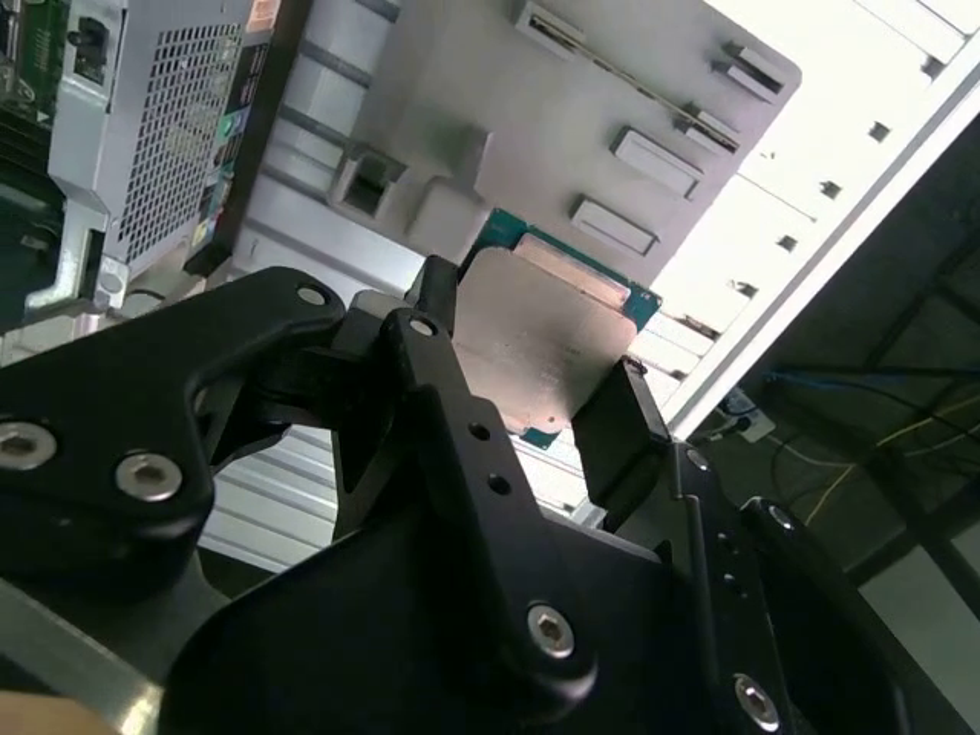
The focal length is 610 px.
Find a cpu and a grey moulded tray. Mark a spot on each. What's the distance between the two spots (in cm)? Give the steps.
Cpu: pixel (544, 345), depth ~ 14.3 cm
Grey moulded tray: pixel (506, 109), depth ~ 35.8 cm
Difference across the image ~ 14.7 cm
Depth difference = 35.8 - 14.3 = 21.5 cm
Total distance = sqrt(difference across the image**2 + depth difference**2) = sqrt(14.7**2 + 21.5**2) = 26.0 cm
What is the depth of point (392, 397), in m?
0.097
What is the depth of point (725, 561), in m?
0.088
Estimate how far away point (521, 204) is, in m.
0.387
